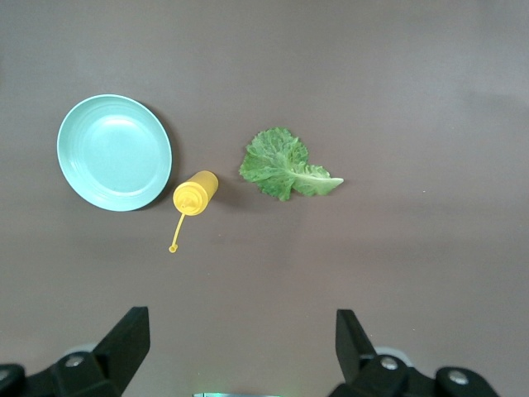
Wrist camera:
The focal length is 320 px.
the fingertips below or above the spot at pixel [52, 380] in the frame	above
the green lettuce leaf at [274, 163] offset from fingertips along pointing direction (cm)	39.7
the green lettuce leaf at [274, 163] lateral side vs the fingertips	right
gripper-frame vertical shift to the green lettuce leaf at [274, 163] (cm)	up 7.7
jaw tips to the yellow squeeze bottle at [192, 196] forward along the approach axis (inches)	10.7
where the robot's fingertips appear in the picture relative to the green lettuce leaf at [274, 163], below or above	below
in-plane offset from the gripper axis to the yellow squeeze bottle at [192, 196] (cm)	left 8.6 and up 3.3
